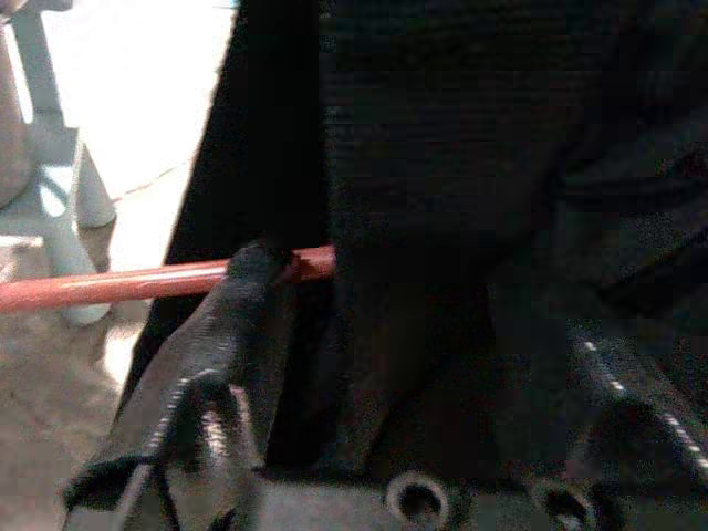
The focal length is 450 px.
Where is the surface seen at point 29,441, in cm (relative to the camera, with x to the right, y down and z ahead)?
(-51.2, 28.5, 70.9)

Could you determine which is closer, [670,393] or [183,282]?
[670,393]

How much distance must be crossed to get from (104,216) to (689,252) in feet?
3.21

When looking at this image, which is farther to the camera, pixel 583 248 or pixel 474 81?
pixel 583 248

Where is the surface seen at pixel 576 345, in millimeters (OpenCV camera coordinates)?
(32, 12, 65)

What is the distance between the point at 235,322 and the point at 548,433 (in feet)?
0.17

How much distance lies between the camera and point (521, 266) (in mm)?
89

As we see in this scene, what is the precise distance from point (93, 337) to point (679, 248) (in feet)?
2.95

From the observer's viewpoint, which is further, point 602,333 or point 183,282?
point 183,282

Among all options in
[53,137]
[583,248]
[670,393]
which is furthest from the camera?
[53,137]

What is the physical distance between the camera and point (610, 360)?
6.1 centimetres

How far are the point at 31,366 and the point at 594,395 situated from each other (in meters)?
0.93

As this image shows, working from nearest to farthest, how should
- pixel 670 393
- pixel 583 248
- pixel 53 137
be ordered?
pixel 670 393 → pixel 583 248 → pixel 53 137

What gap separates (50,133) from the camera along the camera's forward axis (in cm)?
70.9

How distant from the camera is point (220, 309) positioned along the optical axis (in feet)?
0.23

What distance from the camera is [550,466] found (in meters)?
0.07

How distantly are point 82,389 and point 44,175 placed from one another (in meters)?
0.36

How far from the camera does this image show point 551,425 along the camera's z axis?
0.07 metres

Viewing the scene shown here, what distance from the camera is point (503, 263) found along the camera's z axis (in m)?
0.09

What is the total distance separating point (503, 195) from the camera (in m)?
0.08

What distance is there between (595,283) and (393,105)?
56mm

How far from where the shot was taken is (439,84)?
6.4cm

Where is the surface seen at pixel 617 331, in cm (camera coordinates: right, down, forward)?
(3.9, 1.0, 6.6)
